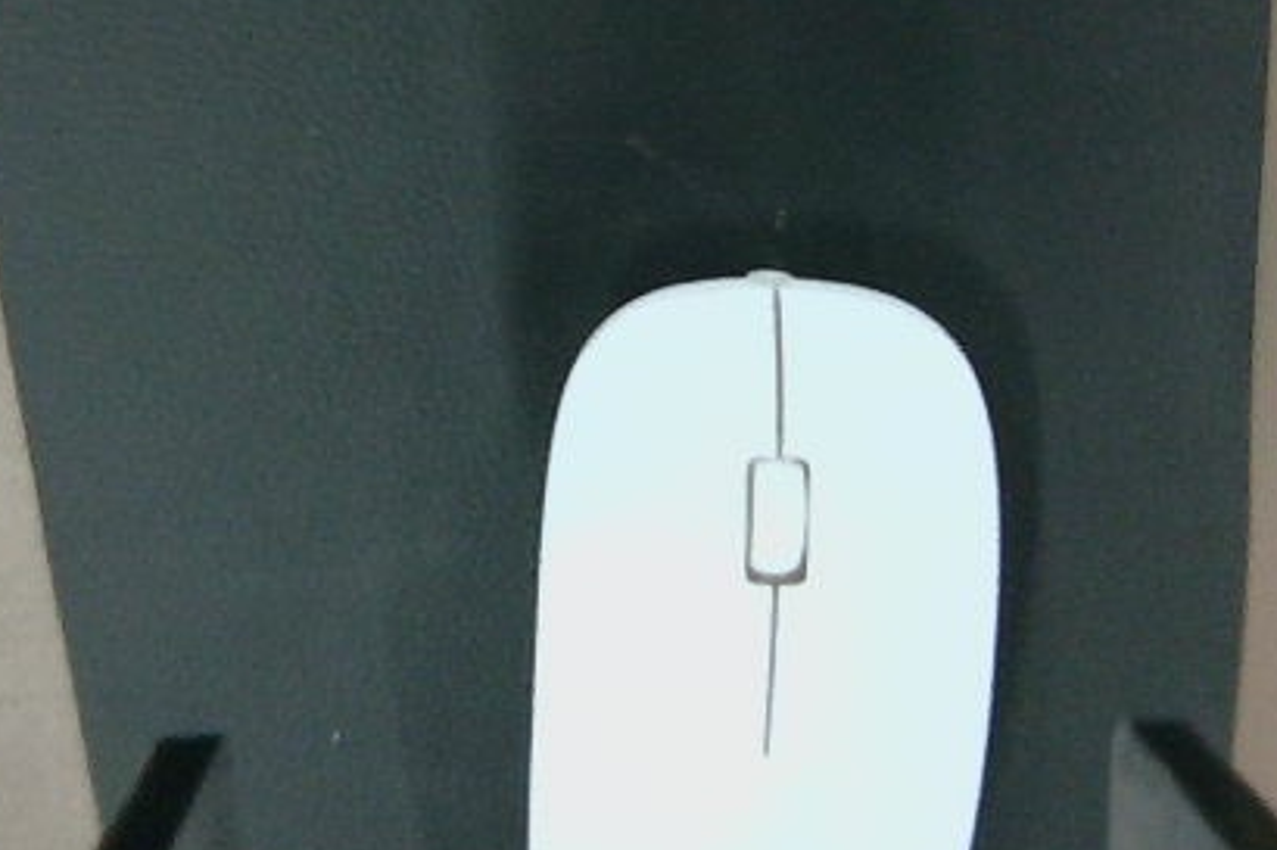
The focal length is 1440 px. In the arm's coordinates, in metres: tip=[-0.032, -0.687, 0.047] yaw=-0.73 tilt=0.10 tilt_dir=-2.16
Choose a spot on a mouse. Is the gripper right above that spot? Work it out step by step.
Mouse: at (770, 549)
Where the gripper would land: (653, 682)
Error right in the image ~ 0.014 m
Error up in the image ~ 0.018 m
Image right, in the arm's axes = (cos(yaw), sin(yaw)) = (cos(-0.73), sin(-0.73)) = (0.745, -0.667)
Image up, in the arm's axes = (-sin(yaw), cos(yaw)) = (0.667, 0.745)
Move = error right * image right + error up * image up = 0.014 * (0.745, -0.667) + 0.018 * (0.667, 0.745) = (0.022, 0.004) m
Target = tip + move = (-0.032, -0.687) + (0.022, 0.004) = (-0.010, -0.683) m
Length of the move = sqrt(0.022**2 + 0.004**2) = 0.022 m
Lined up (within 0.02 m)? 0.022 >= 0.02, so no
